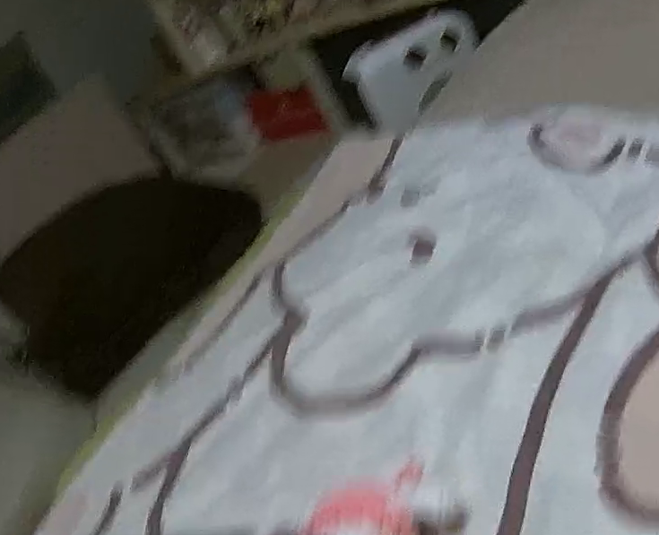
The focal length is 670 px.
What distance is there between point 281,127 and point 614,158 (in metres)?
1.226

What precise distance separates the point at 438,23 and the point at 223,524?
3.007 feet

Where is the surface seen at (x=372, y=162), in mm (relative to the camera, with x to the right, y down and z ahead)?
(39, -101, 641)

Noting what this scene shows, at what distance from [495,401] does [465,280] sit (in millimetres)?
116

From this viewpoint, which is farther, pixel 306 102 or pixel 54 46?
pixel 54 46

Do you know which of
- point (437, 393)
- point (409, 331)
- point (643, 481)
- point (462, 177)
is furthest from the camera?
point (462, 177)

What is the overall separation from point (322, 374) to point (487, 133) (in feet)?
0.908

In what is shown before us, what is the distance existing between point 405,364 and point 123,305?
81.7 centimetres

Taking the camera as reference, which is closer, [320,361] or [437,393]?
[437,393]

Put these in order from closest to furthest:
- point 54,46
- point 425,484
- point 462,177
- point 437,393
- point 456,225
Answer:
1. point 425,484
2. point 437,393
3. point 456,225
4. point 462,177
5. point 54,46

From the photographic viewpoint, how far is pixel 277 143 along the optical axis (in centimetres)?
166.5

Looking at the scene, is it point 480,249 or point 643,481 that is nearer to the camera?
point 643,481

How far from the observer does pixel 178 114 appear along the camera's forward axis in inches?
70.89

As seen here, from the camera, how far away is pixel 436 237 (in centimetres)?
50.6

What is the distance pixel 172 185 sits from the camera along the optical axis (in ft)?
4.002

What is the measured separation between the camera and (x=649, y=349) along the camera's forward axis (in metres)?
0.326

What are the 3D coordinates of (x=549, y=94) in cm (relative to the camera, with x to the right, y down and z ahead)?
(20.9, -17.9, 62.9)

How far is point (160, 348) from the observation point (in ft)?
3.635

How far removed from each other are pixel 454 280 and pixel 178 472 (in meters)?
0.229

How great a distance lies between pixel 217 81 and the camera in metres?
1.645

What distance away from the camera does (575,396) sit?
327mm

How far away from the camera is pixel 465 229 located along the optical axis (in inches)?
19.60

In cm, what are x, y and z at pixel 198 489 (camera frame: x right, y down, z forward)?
(-8.8, 13.8, 40.8)
